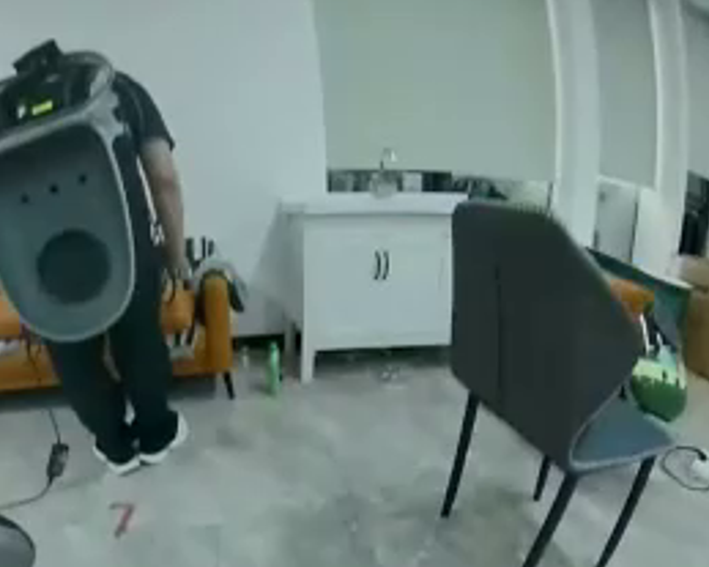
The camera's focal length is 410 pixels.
If you measured from the camera, would the surface at [223, 291] or the surface at [264, 80] be closer?
The surface at [223, 291]
Which is at a greater distance from the camera, the surface at [403, 269] or the surface at [381, 105]?
The surface at [381, 105]
How much distance separates the camera from the surface at [307, 436] (centimeters)?
145 cm
Guess how far the surface at [223, 310] is from the lens. Give it in centimeters.
157 cm
